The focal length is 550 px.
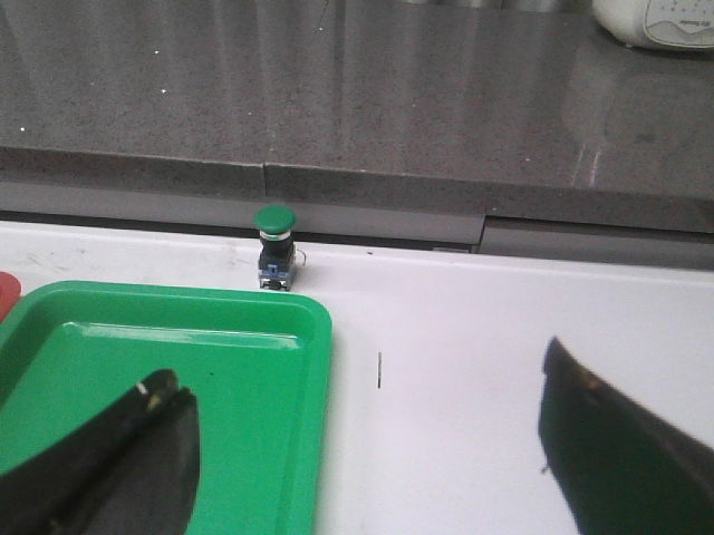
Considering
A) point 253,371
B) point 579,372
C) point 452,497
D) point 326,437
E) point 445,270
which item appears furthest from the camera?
point 445,270

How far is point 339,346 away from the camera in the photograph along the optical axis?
1.568 feet

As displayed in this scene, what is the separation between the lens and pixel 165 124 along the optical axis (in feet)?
1.908

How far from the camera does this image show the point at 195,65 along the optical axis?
712 millimetres

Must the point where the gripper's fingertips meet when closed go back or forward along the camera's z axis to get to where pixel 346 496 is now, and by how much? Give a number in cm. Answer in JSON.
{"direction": "forward", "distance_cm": 25.8}

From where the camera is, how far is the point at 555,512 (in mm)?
374

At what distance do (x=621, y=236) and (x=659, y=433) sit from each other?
1.781 feet

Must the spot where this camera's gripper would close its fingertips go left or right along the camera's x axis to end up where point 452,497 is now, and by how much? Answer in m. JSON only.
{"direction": "right", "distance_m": 0.065}

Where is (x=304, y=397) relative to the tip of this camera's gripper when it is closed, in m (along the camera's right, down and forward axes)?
(-0.039, 0.073, 0.287)

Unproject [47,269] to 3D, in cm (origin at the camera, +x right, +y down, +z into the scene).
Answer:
(-29.6, 1.4, 53.7)

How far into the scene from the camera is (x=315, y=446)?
37.1 centimetres

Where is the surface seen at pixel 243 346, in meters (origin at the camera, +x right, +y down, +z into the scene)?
(-0.094, 0.078, 0.470)

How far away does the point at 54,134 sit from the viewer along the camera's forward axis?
0.551m

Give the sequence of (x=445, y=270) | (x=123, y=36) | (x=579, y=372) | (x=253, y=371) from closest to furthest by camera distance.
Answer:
(x=579, y=372) → (x=253, y=371) → (x=445, y=270) → (x=123, y=36)

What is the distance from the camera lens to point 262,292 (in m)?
0.481

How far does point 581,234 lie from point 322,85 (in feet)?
1.162

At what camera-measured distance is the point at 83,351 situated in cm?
45.5

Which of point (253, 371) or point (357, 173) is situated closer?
point (253, 371)

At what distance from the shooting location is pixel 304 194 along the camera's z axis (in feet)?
1.802

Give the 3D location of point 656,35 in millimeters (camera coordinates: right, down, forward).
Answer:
(447, -324, 818)

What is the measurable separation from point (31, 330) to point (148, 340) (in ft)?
0.295

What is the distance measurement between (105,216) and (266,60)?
0.303 meters

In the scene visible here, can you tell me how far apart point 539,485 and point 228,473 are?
0.712 ft

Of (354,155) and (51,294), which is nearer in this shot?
(51,294)

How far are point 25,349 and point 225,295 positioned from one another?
15.9 cm

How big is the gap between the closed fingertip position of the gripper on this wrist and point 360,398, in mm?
330

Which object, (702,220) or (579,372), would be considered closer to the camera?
(579,372)
